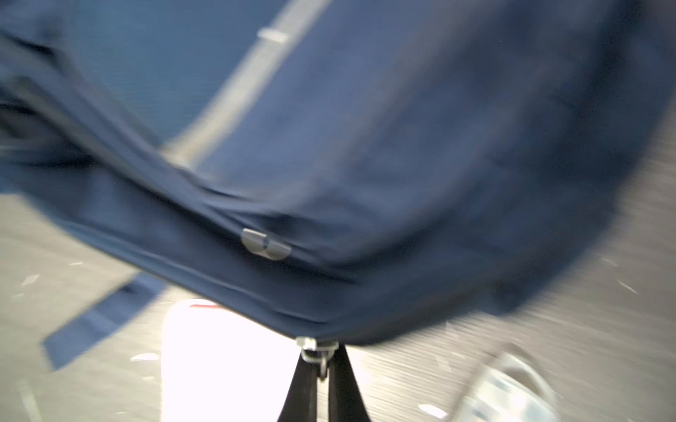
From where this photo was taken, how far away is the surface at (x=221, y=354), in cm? 17.4 cm
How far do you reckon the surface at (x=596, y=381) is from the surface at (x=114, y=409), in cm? 33.9 cm
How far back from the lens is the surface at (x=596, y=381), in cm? 14.8 cm
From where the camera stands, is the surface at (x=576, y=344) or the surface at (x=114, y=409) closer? The surface at (x=576, y=344)
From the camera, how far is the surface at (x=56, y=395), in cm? 18.8 cm
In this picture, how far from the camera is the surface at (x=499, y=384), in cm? 15.3 cm
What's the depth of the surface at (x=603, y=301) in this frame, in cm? 14.9 cm
